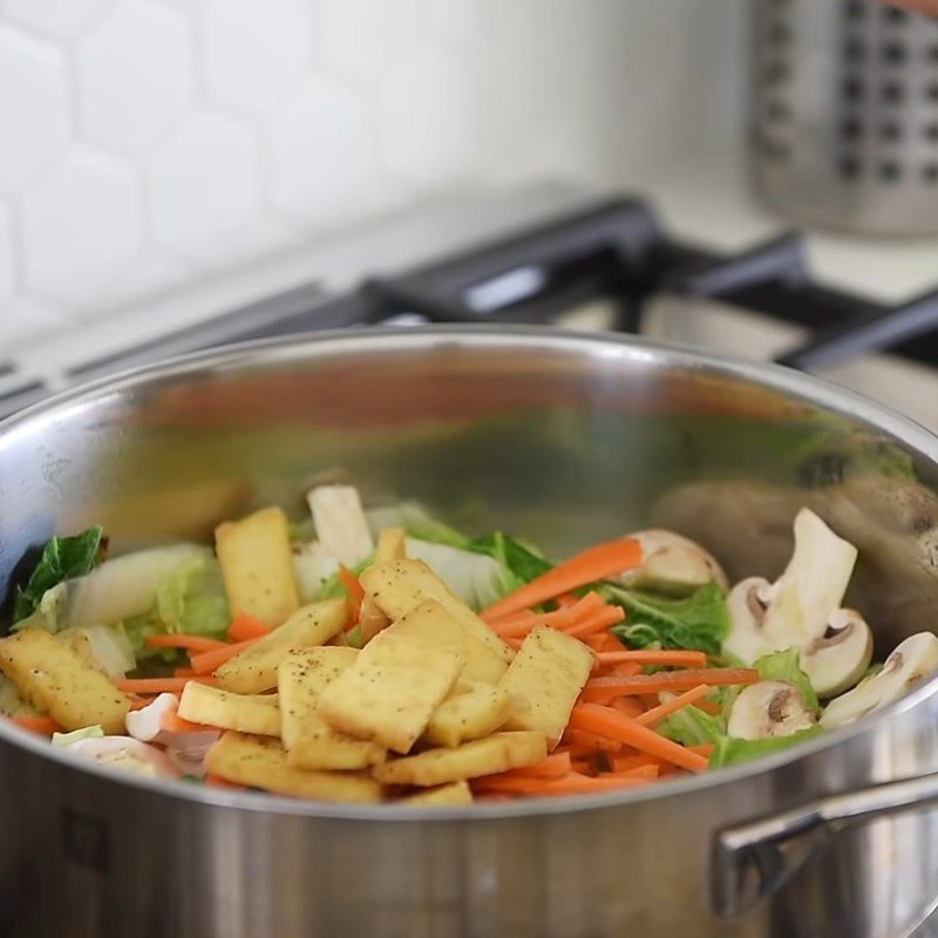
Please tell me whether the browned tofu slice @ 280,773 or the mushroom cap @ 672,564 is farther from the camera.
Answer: The mushroom cap
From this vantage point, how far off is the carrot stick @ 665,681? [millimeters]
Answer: 743 millimeters
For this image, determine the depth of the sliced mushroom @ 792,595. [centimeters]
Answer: 78.2 centimeters
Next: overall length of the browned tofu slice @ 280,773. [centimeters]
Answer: 4.4 centimeters
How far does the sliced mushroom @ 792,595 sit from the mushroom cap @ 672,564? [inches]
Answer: 1.6 inches
